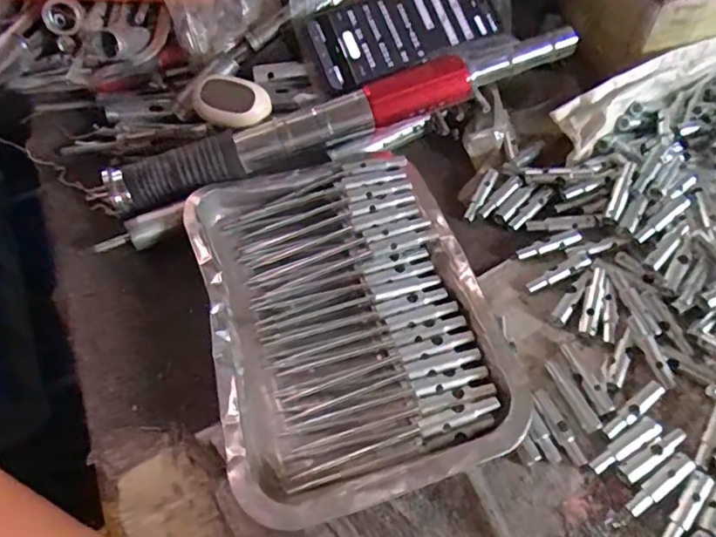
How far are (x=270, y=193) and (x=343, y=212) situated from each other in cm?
6.2

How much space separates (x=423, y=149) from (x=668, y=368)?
0.857ft

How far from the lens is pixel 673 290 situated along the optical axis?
15.25 inches

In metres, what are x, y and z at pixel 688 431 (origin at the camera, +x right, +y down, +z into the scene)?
(0.209, 0.103, 0.355)

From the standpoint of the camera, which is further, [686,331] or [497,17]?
[497,17]

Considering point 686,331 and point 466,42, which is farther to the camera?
point 466,42

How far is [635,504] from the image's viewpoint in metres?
0.329

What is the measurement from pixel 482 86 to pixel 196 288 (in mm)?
295

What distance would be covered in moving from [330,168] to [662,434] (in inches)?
11.63

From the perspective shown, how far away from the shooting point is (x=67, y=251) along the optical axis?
43.7 cm

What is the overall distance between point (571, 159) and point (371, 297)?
0.674 feet

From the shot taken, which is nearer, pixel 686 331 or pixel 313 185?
pixel 686 331

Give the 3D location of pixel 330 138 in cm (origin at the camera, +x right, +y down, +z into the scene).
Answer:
(-2.2, -10.8, 46.3)

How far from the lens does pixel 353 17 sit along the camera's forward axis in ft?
1.596

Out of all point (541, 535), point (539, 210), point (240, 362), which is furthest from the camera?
point (539, 210)

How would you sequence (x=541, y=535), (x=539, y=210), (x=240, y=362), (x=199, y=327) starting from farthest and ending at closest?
(x=539, y=210)
(x=199, y=327)
(x=240, y=362)
(x=541, y=535)

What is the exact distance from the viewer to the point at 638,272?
40.8 centimetres

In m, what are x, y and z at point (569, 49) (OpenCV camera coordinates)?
(0.181, -0.188, 0.481)

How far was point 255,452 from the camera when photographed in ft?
1.125

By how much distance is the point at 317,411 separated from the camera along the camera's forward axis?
1.175 ft

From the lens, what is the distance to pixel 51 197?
47.3cm

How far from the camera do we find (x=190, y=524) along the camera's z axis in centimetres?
33.2

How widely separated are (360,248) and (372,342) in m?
0.071
